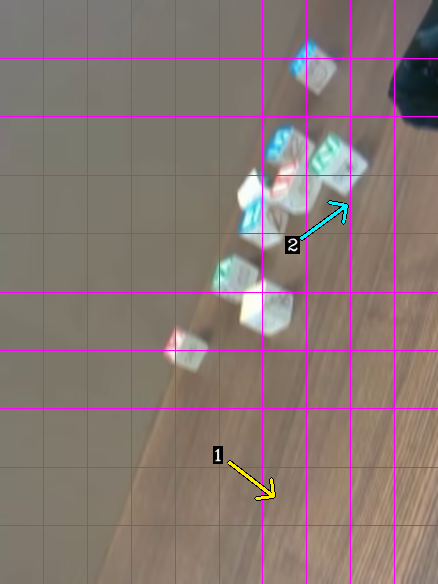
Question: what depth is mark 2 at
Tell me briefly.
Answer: Looks like 47.2 cm.

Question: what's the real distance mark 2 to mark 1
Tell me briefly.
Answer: 23.4 cm

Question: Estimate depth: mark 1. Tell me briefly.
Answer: About 38.6 cm.

